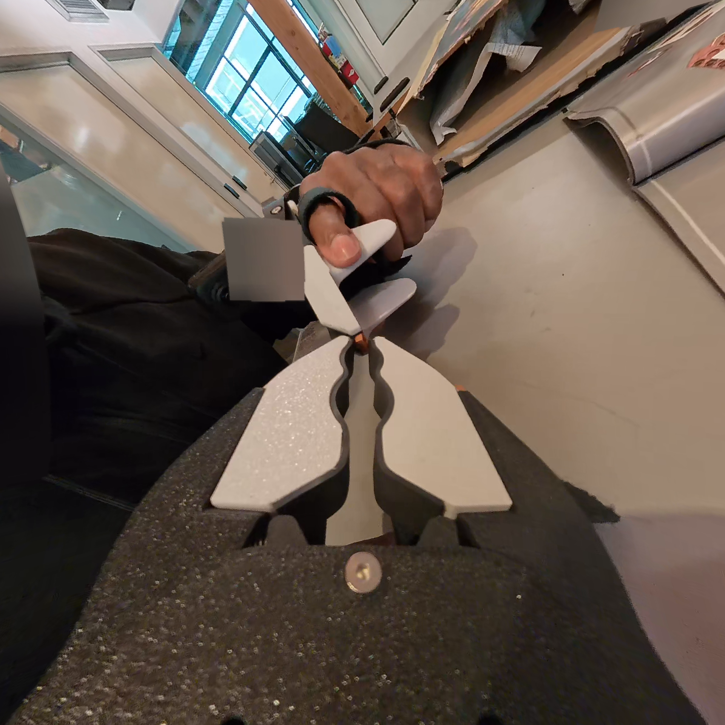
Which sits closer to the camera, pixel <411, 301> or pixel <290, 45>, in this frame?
Pixel <411, 301>
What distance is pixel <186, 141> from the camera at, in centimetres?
Roughly 283.8 centimetres
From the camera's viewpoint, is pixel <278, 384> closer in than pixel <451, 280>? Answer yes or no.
Yes
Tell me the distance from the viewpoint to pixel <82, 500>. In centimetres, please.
Roughly 17.8 centimetres
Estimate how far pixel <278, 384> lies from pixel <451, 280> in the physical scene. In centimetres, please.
Roughly 19.6 centimetres
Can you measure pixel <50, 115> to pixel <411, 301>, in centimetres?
Roughly 321.9 centimetres
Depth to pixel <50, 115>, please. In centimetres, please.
Roughly 205.2 centimetres
